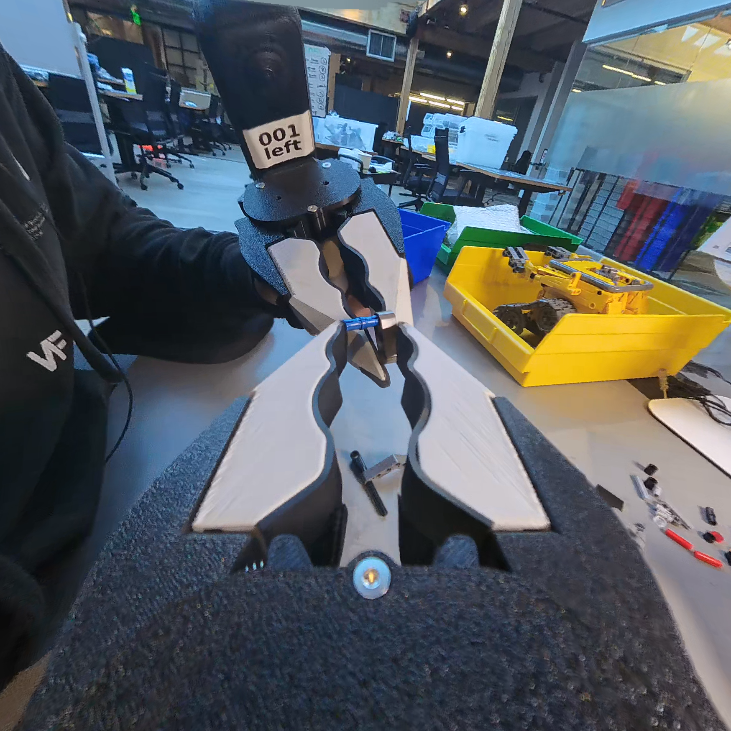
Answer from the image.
pixel (512, 175) distance to camera: 3026 millimetres.
pixel (616, 442) depth estimate: 331 millimetres.
camera-to-pixel (459, 197) distance: 3332 millimetres.
pixel (51, 417) camera range: 205 millimetres.
camera range to pixel (75, 448): 219 millimetres.
pixel (28, 267) range from camera: 199 millimetres.
